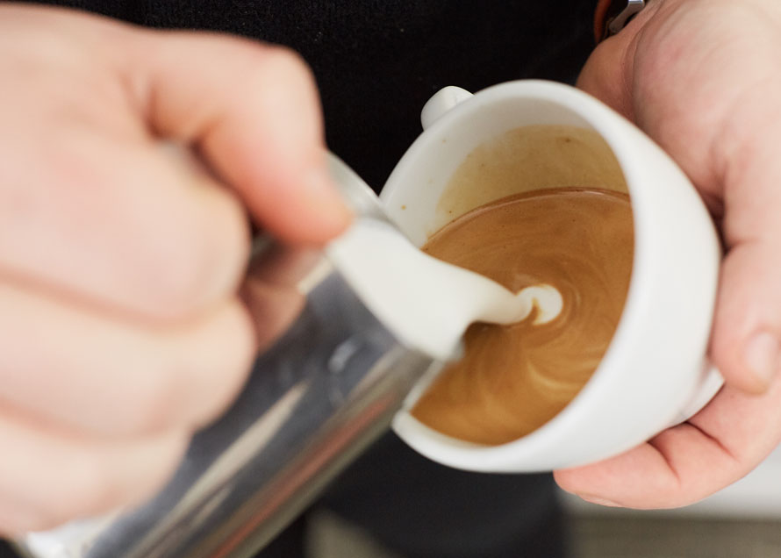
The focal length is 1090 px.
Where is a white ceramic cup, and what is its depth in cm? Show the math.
Location: (657, 286)
Opposite edges: (507, 83), (647, 439)
Apparent size = √((647 − 507)² + (439 − 83)²) = 383 px
True size ≈ 9.0 cm
Distance = focal length × true size / apparent size = 1090 × 9.0 / 383 = 25.6 cm
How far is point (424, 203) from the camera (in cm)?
32.5
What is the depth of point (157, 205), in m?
0.182
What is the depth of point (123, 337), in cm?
18.8
